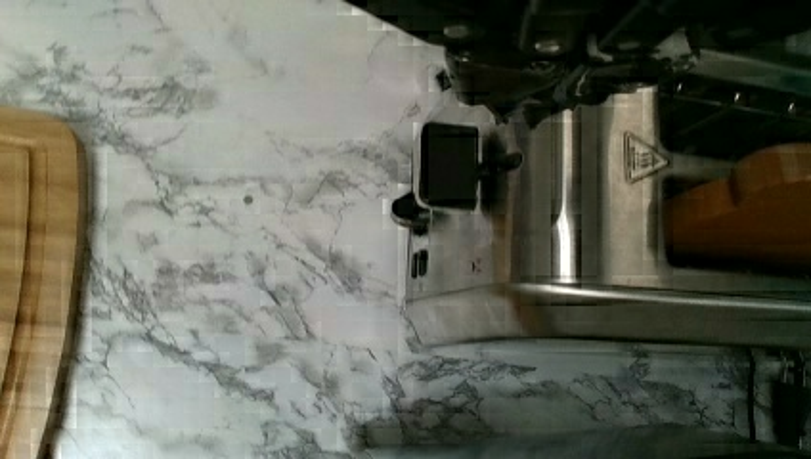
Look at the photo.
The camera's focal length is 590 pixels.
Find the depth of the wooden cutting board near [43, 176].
approximately 13.4 inches
